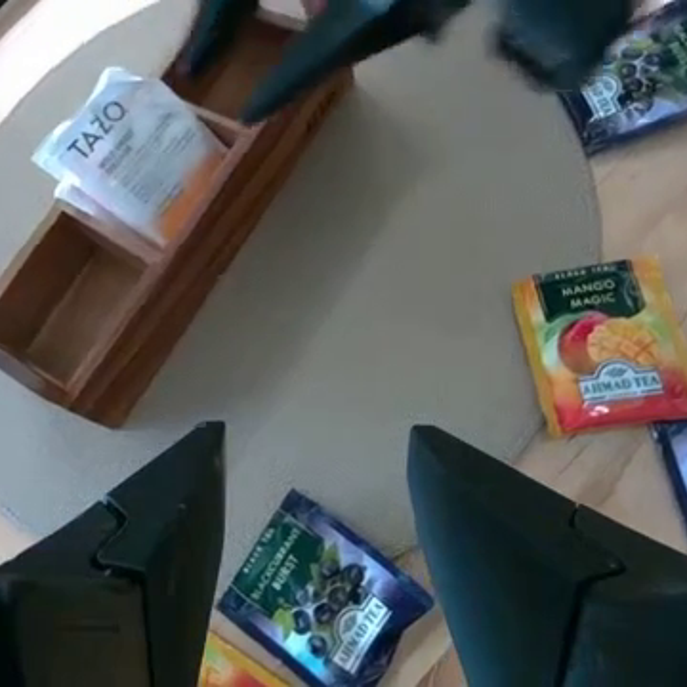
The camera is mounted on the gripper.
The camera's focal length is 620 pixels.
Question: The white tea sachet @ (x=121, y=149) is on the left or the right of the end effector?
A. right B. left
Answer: B

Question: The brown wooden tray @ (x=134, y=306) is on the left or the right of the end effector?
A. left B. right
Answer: A

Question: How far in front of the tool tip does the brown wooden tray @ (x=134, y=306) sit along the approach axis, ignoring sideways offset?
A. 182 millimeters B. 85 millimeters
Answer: A

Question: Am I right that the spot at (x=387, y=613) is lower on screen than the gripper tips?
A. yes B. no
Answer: A

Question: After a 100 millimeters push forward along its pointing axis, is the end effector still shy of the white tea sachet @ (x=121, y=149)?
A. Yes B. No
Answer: A

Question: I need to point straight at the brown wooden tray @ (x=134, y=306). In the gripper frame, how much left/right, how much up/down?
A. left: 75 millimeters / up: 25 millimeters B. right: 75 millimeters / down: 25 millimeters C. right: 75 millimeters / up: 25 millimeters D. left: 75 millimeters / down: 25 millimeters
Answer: D

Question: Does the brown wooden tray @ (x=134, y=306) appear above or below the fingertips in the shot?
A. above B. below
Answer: A

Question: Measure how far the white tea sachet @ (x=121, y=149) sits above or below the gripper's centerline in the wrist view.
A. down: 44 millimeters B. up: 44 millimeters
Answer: B

